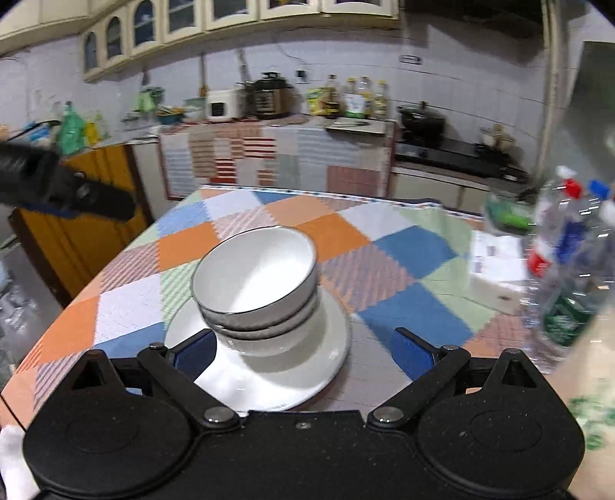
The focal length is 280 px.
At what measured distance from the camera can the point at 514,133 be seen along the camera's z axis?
120.8 centimetres

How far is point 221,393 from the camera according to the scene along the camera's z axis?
0.263 m

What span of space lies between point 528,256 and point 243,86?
1.764 meters

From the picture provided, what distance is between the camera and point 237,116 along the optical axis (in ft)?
4.918

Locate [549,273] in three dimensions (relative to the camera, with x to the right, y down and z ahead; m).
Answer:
(0.322, 0.008, 0.271)

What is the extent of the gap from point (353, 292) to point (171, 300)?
0.274 m

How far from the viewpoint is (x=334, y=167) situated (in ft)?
4.345

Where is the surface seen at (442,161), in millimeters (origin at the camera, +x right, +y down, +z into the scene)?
(668, -501, 1186)

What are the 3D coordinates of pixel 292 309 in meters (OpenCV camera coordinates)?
(-0.008, 0.034, 0.232)

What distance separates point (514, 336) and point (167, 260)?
58.4cm

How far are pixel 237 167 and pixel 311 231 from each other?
111.2cm

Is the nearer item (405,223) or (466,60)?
(405,223)

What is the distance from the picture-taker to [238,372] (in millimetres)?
286

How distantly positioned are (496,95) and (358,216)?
1428 millimetres

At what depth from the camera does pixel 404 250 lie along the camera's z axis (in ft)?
1.569

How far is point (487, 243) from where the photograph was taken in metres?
0.399

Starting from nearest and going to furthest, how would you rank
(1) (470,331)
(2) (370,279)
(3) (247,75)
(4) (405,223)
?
(1) (470,331) < (2) (370,279) < (4) (405,223) < (3) (247,75)

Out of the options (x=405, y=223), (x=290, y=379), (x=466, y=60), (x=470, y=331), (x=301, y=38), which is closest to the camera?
(x=290, y=379)

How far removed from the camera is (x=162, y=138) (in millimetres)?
1479

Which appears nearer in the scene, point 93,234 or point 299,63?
point 93,234

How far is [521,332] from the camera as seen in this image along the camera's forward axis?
31.4cm

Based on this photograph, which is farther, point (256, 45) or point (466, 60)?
point (256, 45)

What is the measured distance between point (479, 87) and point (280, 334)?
173.0cm
